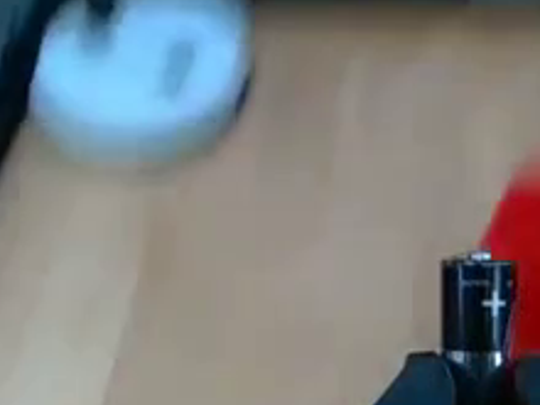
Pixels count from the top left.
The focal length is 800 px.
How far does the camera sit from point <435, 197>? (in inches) Approx. 16.4 inches
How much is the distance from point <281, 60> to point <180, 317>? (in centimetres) Approx. 19.7 centimetres
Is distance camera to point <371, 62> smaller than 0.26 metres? Nope
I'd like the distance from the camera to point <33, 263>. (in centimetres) Approx. 42.8 centimetres
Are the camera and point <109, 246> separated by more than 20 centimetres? Yep
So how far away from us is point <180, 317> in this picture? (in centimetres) Approx. 39.1 centimetres
